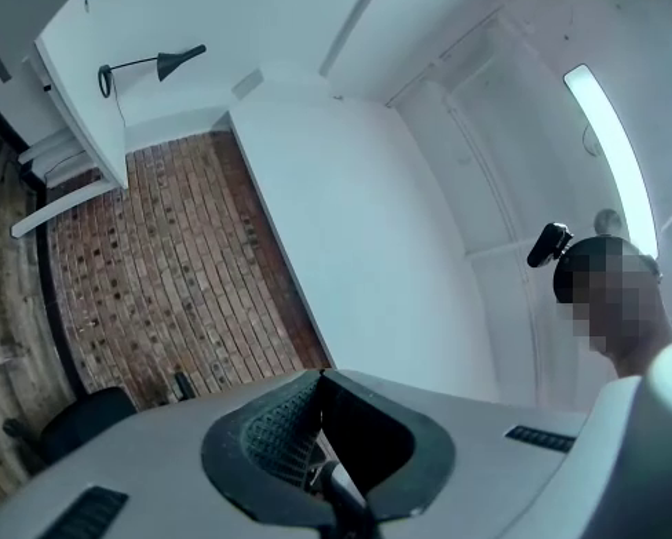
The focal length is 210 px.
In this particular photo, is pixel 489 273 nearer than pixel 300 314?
No

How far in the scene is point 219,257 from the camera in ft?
3.224

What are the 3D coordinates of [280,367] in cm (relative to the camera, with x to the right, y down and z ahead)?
(-29.6, 53.2, 103.4)

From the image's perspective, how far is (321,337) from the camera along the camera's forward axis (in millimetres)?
1059

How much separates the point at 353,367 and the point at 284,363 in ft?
1.264

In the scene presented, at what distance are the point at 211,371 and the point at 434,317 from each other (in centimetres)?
148.9

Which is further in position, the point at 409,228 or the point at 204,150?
the point at 409,228

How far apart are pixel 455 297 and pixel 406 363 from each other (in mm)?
732

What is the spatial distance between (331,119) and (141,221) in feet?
4.591

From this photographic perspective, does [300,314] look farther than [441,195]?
No

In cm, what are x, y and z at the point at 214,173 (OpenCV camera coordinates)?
(-70.4, -56.9, 102.9)

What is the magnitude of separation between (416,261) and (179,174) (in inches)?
64.00

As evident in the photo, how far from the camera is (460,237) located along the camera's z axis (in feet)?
5.874

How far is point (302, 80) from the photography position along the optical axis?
1.038 m

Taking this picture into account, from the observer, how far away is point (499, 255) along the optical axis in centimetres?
156.3

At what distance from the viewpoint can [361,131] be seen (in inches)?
56.72

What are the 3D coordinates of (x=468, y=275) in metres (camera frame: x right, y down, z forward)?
(1.238, 0.051, 1.778)

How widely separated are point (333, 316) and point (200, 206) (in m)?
0.951

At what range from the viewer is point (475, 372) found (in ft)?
5.464

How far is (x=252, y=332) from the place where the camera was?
1001 mm

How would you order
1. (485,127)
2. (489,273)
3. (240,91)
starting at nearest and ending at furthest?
(240,91) < (485,127) < (489,273)

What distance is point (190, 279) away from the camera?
35.33 inches

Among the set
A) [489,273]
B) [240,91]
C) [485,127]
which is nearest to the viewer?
[240,91]
